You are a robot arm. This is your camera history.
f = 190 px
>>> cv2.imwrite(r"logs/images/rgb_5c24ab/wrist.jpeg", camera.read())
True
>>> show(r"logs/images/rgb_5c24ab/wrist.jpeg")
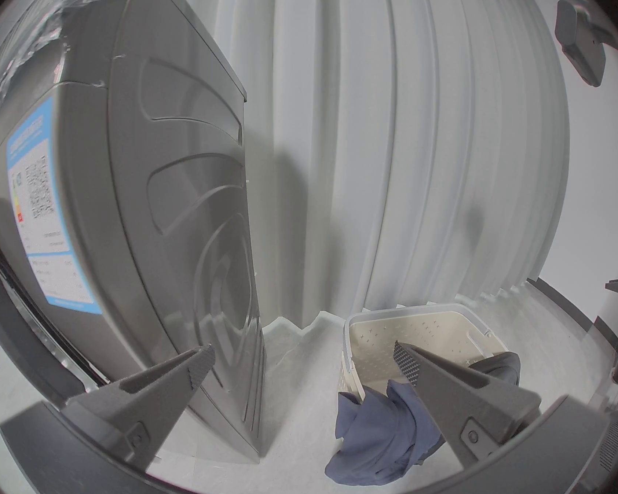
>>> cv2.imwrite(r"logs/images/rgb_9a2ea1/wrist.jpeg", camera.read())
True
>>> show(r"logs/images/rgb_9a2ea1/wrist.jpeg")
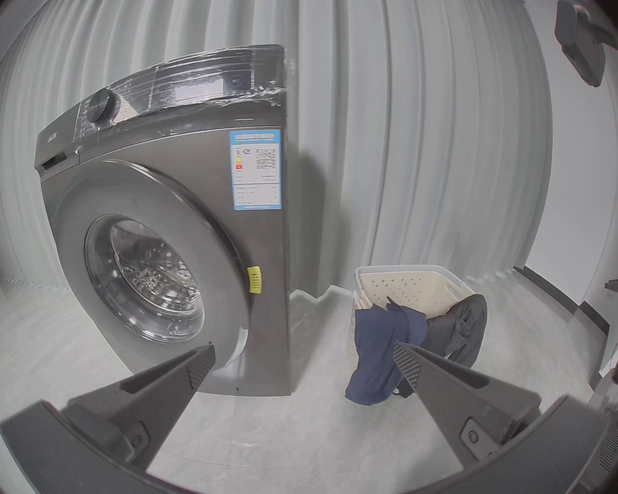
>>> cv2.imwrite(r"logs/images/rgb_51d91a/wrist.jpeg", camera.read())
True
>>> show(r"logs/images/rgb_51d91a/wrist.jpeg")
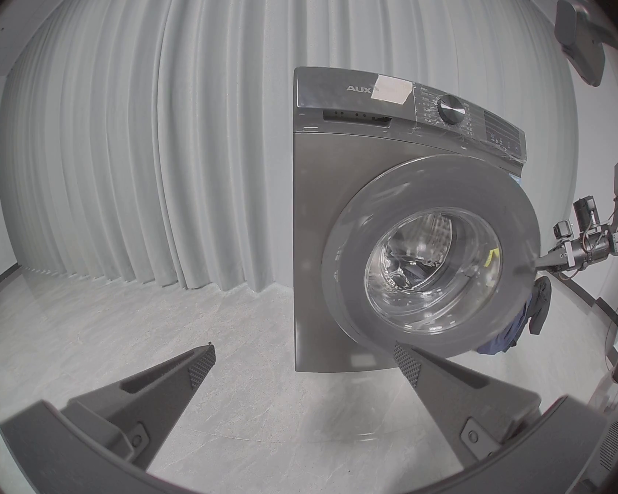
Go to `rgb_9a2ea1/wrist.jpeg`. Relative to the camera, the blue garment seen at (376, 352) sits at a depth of 0.410m.
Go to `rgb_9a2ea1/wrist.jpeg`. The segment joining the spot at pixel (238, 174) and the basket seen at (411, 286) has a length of 0.700m.
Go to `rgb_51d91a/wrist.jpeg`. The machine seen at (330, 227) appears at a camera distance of 0.373m.
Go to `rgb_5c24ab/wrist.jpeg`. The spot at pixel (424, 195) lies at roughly 0.600m from the camera.
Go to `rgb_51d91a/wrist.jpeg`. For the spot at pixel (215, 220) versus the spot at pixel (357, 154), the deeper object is the spot at pixel (215, 220).
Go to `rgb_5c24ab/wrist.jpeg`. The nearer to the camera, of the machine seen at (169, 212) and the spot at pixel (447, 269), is the machine seen at (169, 212).
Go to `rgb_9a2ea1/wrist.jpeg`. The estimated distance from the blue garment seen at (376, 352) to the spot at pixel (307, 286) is 0.618m.
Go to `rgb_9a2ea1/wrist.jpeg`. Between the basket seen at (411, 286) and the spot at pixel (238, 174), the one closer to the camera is the spot at pixel (238, 174).
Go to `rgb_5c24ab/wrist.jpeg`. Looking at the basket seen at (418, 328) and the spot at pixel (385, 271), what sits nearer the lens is the basket seen at (418, 328).
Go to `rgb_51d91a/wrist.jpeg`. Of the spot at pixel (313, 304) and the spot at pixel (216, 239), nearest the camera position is the spot at pixel (313, 304).
